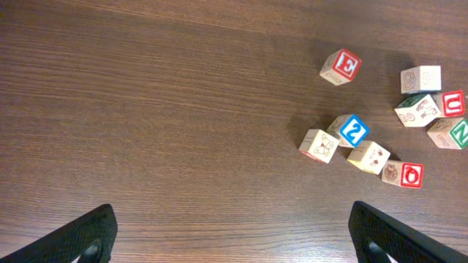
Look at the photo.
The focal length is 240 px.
What distance is the butterfly block seen at [319, 145] from the camera at?
Answer: 27.6 cm
How wide does the hand have to open to take the butterfly block seen at [319, 145]?
Answer: 3.9 cm
